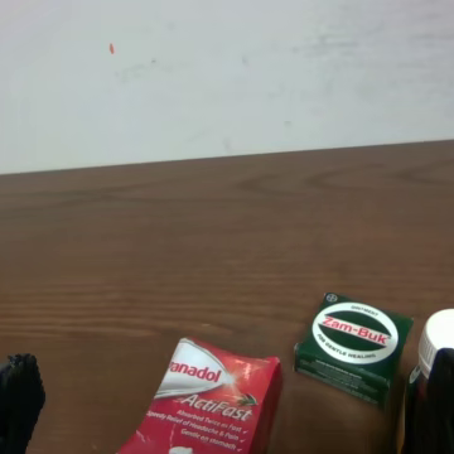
Input: Tell me the distance between the red Panadol ActiFast packet at column 211, row 404 and the green Zam-Buk tin box at column 355, row 347.
1) 10.1 cm
2) 5.0 cm
Output: 1
Input: Does a 3 cm opening suffice to grasp the green Zam-Buk tin box across its width?
1) Yes
2) No
Output: 2
